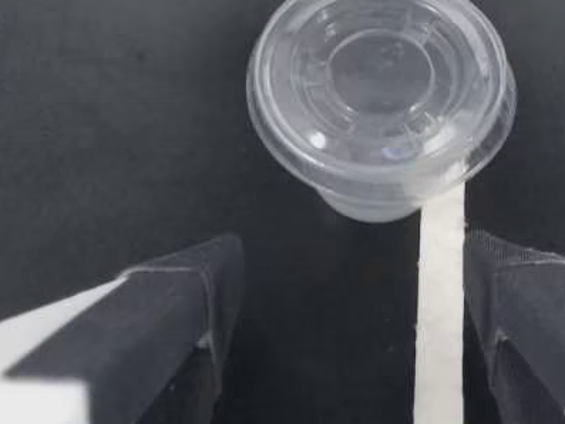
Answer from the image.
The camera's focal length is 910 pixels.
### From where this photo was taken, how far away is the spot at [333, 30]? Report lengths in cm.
16.3

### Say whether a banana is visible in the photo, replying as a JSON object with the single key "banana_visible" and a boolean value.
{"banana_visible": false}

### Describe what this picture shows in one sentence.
A clear plastic cup with a lid sits on a dark surface across one end of a white strip, with two dark gripper fingers reaching in from the lower left and right.

